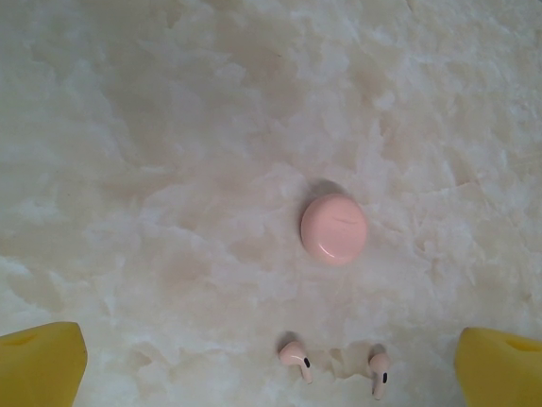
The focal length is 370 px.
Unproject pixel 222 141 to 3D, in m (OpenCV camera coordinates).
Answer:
(-0.031, -0.040, 0.241)

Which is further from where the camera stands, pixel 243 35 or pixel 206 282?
pixel 243 35

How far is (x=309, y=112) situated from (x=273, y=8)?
3.12 inches

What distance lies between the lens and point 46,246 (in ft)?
0.62

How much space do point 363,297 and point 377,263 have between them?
2.9cm

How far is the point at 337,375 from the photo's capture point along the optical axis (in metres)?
0.26

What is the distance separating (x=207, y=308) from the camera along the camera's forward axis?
22.4cm

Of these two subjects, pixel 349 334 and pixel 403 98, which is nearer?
pixel 349 334

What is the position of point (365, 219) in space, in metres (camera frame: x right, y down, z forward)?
(0.067, 0.011, 0.264)

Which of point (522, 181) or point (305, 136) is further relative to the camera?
point (522, 181)

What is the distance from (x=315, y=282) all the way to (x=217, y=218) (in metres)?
0.08

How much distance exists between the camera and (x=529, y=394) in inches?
2.78

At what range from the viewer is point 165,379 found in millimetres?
209

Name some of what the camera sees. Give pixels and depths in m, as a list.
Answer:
- pink earbuds (295, 358): 0.238 m
- closed pink case (333, 228): 0.249 m
- table (160, 120): 0.225 m

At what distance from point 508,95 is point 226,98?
0.32m

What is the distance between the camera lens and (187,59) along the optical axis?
0.24 metres

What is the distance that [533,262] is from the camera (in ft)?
1.24

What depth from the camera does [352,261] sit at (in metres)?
0.28
